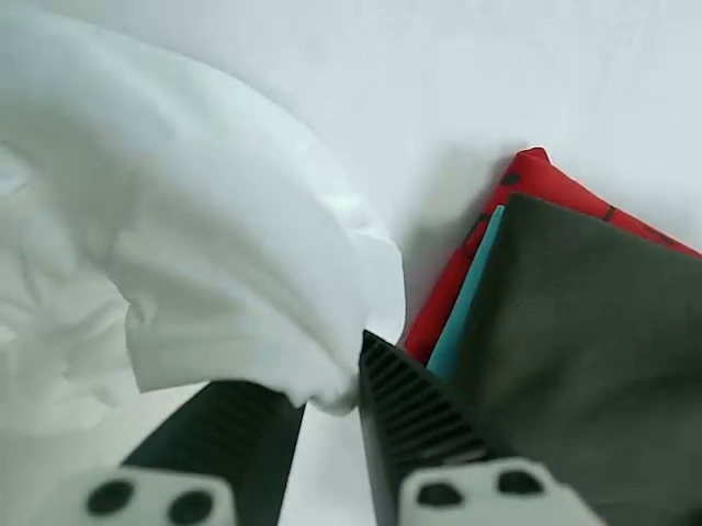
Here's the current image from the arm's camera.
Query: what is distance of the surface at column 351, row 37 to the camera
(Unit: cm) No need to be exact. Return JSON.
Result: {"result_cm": 23}
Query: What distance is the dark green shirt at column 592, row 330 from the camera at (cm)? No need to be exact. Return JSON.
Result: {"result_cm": 19}
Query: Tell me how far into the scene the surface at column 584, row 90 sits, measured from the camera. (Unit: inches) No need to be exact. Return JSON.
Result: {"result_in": 10}
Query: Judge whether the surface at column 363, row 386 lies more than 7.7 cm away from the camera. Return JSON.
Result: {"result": true}
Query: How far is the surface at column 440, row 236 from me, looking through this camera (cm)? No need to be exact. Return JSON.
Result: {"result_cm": 24}
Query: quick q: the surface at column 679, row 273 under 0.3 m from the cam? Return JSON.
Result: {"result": true}
